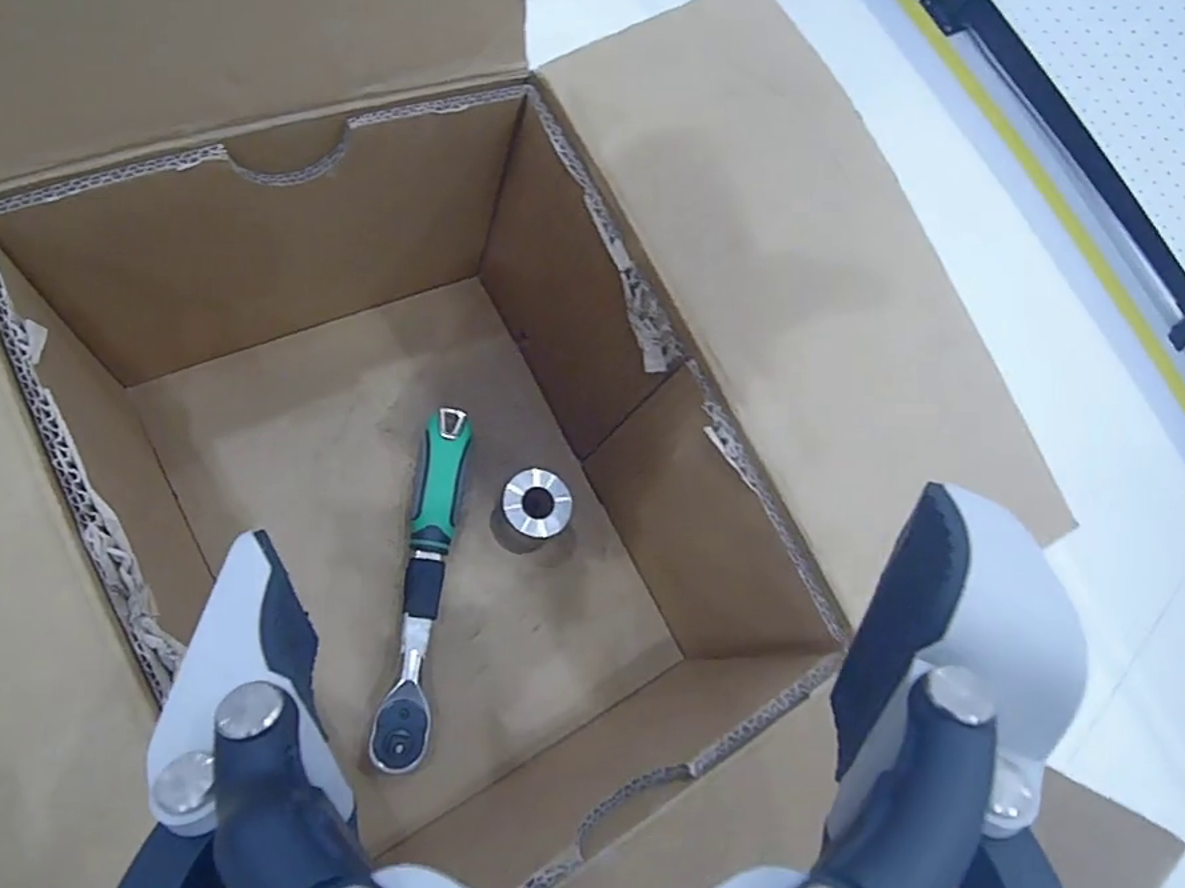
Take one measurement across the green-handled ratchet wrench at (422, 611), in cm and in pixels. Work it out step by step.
True size ~ 19.4 cm
Edges: (393, 774), (459, 410)
Apparent size = sqrt((459 - 393)**2 + (774 - 410)**2) = 370 px
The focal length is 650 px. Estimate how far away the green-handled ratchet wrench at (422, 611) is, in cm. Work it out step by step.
Depth = focal length * true size / apparent size = 650 * 19.4 / 370 = 34.1 cm
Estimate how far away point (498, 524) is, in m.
0.366
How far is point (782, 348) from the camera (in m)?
0.277
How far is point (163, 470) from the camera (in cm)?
34.5
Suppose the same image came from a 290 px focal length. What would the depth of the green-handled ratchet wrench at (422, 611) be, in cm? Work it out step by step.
Depth = focal length * true size / apparent size = 290 * 19.4 / 370 = 15.2 cm
